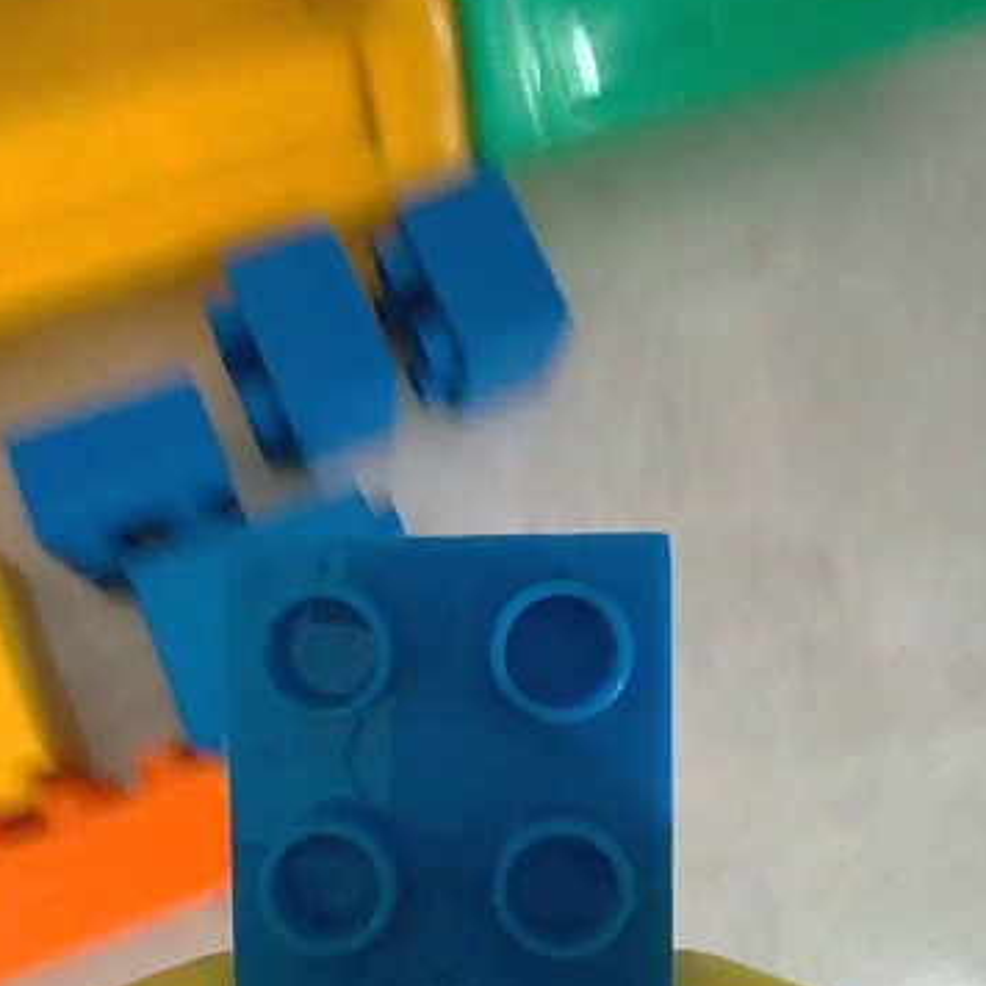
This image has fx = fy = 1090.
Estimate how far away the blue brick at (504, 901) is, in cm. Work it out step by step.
True size ≈ 2.9 cm
Edge pixels: (237, 906), (669, 899)
Apparent size = √((669 - 237)² + (906 - 899)²) = 432 px
Distance from the camera = focal length · true size / apparent size = 1090 · 2.9 / 432 = 7.3 cm
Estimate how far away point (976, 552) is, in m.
0.21
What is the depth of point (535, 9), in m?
0.17
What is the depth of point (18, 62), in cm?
20.7
